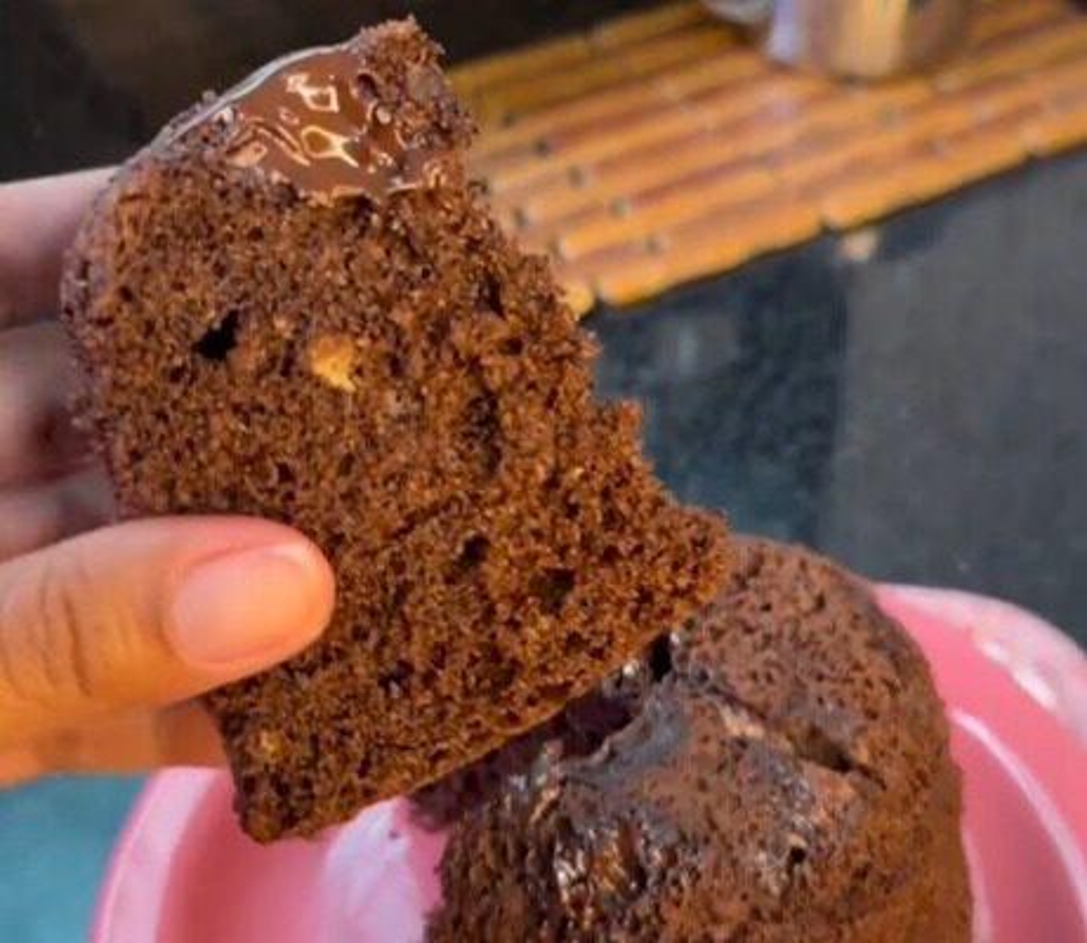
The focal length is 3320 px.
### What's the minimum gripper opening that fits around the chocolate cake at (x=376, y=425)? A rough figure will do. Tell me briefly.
40 millimetres

